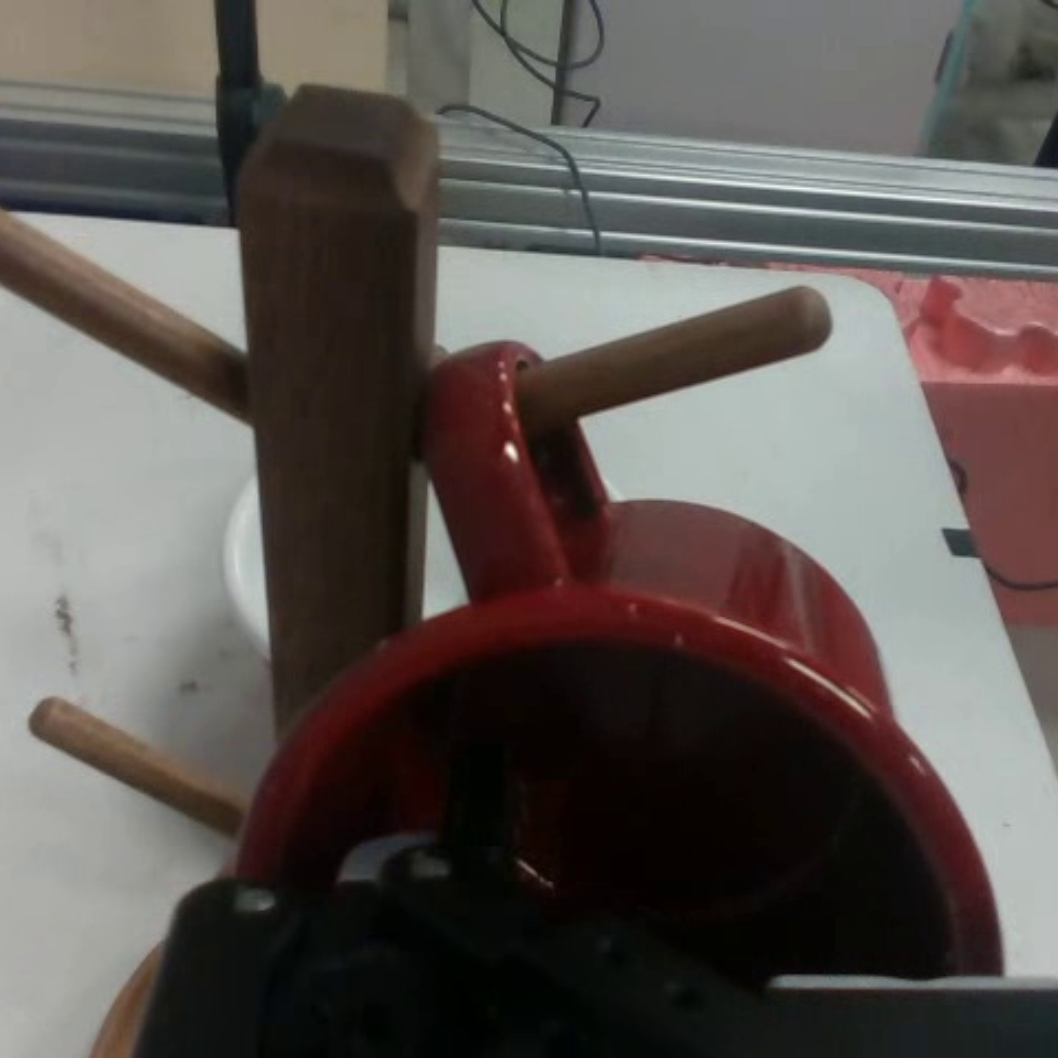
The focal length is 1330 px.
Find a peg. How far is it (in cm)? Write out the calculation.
Pixel: (688, 355)
Edges: (521, 405), (830, 310)
Size in pixels = sqrt((830 - 521)^2 + (405 - 310)^2) = 323 px
Physical size ≈ 4.5 cm
Distance from the camera = focal length * physical size / size in pixels = 1330 * 4.5 / 323 = 18.5 cm
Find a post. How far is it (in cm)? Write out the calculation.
Pixel: (333, 397)
Edges: (252, 411), (417, 411)
Size in pixels = 417 - 252 = 165 px
Physical size ≈ 2.3 cm
Distance from the camera = focal length * physical size / size in pixels = 1330 * 2.3 / 165 = 18.5 cm
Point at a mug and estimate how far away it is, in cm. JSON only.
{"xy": [752, 660], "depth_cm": 16.5}
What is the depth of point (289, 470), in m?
0.191
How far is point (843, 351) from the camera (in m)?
0.687
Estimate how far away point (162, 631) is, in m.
0.507
